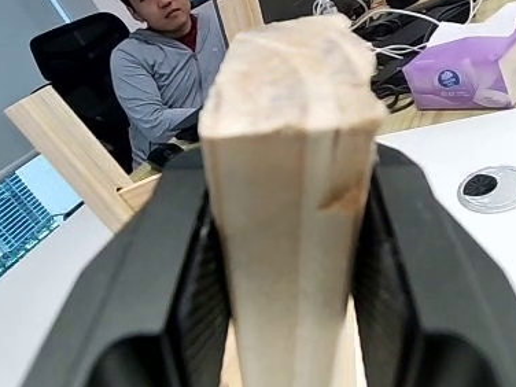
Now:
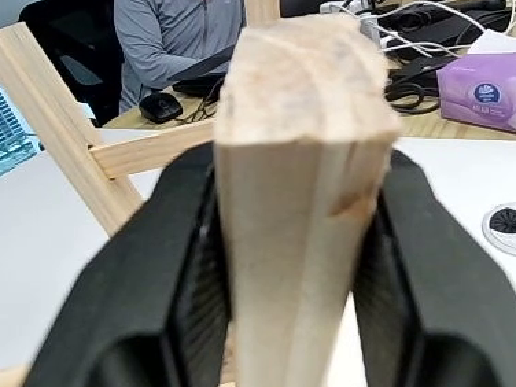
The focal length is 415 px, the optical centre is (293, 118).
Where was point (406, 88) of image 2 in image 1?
[383, 90]
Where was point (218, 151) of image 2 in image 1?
moved
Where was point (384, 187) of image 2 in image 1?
on the gripper
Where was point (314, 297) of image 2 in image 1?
on the gripper
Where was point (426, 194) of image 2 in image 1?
on the gripper
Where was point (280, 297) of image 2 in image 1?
on the gripper
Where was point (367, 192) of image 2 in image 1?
on the gripper
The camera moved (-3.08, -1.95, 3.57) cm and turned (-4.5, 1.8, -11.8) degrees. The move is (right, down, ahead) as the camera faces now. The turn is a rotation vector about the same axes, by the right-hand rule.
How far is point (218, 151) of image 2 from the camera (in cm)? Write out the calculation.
Same point in image 1: it moved, so can't triangulate
Estimated depth ~ 6.0 cm
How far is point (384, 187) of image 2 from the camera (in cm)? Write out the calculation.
Same point in image 1: it moves with the camera, so can't triangulate
Estimated depth ~ 7.2 cm
